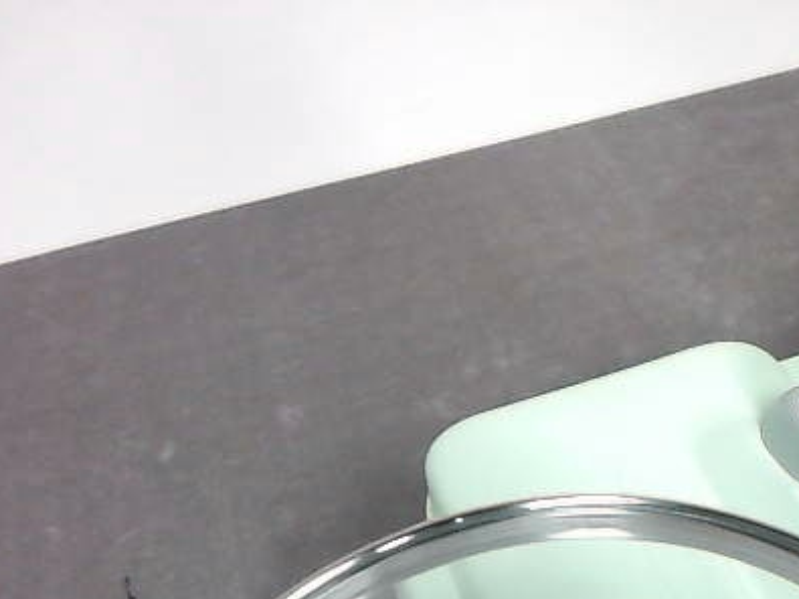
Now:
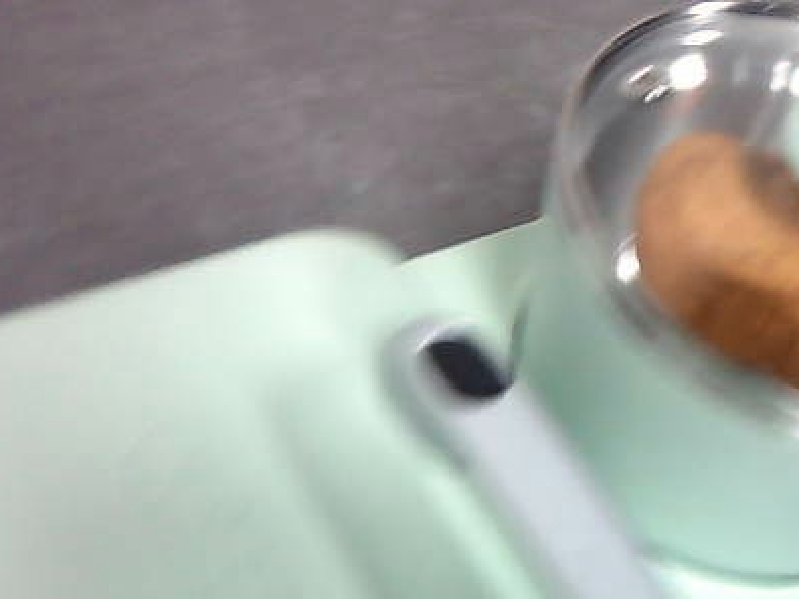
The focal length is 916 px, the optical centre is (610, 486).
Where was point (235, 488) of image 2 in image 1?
[677, 493]
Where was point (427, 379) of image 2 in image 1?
out of view
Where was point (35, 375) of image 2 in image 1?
[563, 425]
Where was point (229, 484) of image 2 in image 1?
[673, 491]
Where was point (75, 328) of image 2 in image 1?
[583, 400]
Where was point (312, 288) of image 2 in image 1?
[719, 376]
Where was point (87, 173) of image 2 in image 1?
[553, 318]
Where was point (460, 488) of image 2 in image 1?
out of view
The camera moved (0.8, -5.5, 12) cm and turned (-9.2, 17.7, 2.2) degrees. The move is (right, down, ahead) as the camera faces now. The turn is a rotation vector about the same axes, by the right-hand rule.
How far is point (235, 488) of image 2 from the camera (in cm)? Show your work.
Same point in image 1: (677, 493)
Lens distortion: small
Without the rotation = (677, 493) rotated by (9.2, -17.7, -2.2) degrees = (386, 345)
Parallax in x = 386 − 235 = 151 px
Pixels from centre = 386 − 610 = -224 px
Depth = (focal length × move right − pixels from centre × move ahead) / parallax = (916 × 0.8 − (-224) × 12) / 151 = (732.8 − (-2688)) / 151 = 3420.8 / 151 = 22.7 cm
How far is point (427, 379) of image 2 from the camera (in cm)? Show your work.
Same point in image 1: out of view, so can't triangulate
Estimated depth ≈ 21.9 cm
